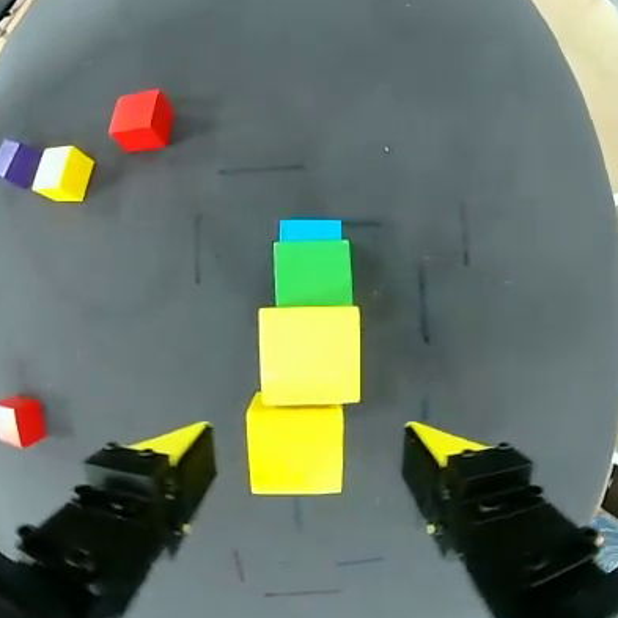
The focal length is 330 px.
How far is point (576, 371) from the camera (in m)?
0.198
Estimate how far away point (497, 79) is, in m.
0.195
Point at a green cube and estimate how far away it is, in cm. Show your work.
Pixel: (312, 272)
Edges: (275, 273), (351, 273)
Size in the image = 351 − 275 = 76 px
True size ≈ 2.9 cm
Distance from the camera = focal length × true size / size in the image = 330 × 2.9 / 76 = 12.6 cm
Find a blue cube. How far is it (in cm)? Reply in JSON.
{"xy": [307, 230], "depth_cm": 15.7}
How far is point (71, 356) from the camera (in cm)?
17.7
